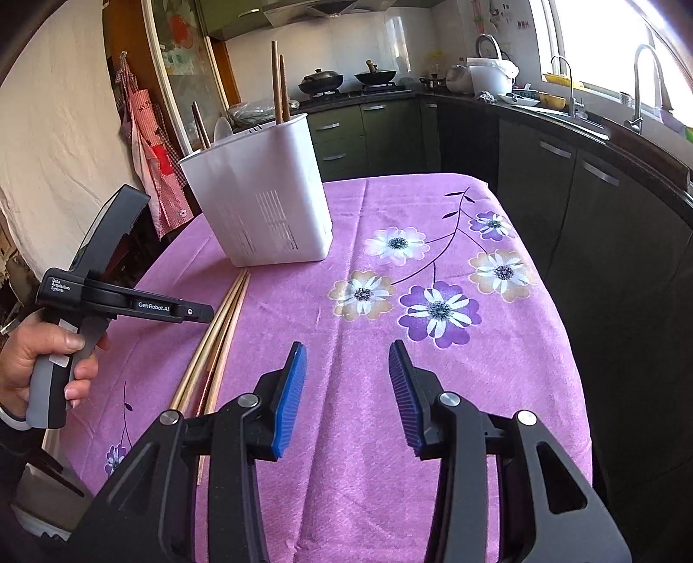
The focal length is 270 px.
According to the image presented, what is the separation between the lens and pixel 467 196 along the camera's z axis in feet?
1.16

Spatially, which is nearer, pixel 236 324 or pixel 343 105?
pixel 236 324

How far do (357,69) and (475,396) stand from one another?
7.603 feet

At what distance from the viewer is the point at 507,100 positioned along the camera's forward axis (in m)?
0.75

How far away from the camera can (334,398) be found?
0.18 meters

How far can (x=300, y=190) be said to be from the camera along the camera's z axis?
9.49 inches

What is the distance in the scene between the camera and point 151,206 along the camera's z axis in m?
1.01

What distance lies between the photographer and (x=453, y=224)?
0.31m

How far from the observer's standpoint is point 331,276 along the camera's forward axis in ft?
0.92

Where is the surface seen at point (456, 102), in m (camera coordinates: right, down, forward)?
(0.538, -0.876, 0.969)

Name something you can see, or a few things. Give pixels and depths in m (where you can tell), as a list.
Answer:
- red checked apron (152, 173): 0.950 m
- sink (607, 130)
- tablecloth (354, 419): 0.167 m
- chopsticks (217, 329): 0.250 m
- holder (264, 195): 0.247 m

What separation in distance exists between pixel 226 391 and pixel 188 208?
1.26 m

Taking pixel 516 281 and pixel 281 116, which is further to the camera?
pixel 516 281

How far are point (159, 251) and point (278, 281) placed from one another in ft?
7.53

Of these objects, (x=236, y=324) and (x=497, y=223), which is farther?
(x=497, y=223)

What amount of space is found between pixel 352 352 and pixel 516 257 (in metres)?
0.20

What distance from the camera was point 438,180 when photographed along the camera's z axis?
41.0cm

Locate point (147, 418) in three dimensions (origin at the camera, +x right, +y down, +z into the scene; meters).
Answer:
(-0.192, 0.130, 0.184)
